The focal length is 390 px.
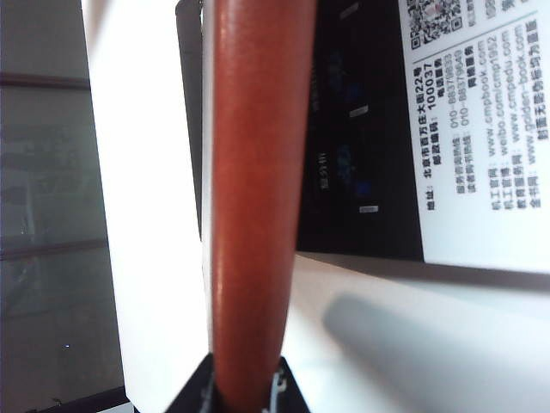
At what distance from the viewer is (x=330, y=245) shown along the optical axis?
165 mm

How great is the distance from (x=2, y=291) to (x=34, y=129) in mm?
1026

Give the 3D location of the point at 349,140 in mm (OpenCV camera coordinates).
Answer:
(26, -25, 149)

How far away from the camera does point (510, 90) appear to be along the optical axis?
10.0cm

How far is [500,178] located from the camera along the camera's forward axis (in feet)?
0.341

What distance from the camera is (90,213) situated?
262.1 centimetres

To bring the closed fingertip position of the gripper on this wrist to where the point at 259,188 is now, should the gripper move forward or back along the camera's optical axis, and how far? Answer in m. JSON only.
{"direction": "back", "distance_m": 0.019}

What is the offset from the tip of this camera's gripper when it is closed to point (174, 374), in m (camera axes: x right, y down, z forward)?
(-0.111, 0.157, 0.354)

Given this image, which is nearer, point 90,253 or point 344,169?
point 344,169

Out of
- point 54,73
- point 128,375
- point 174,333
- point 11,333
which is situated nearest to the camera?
point 174,333

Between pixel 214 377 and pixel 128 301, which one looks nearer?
pixel 214 377

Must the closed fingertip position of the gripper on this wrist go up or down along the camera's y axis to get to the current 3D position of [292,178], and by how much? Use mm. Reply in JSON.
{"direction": "up", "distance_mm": 43}

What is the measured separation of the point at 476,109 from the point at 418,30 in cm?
3.2

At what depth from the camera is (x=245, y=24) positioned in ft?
0.233

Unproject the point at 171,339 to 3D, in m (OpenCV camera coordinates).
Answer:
(-0.124, 0.154, 0.450)

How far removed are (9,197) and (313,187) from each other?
2833 millimetres

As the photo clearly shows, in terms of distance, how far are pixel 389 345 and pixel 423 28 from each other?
12.8 centimetres

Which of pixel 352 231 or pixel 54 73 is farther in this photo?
pixel 54 73

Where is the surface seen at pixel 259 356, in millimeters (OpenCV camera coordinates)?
(-5, 33, 85)

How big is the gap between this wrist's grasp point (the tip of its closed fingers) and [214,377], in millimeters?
12

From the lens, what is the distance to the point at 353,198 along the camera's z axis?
15.0 cm

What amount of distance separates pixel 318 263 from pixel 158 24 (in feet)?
0.995

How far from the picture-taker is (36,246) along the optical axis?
2.467m

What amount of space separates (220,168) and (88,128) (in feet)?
9.647

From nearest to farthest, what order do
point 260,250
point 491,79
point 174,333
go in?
1. point 260,250
2. point 491,79
3. point 174,333

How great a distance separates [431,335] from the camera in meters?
0.155

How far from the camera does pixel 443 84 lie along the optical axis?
0.376 feet
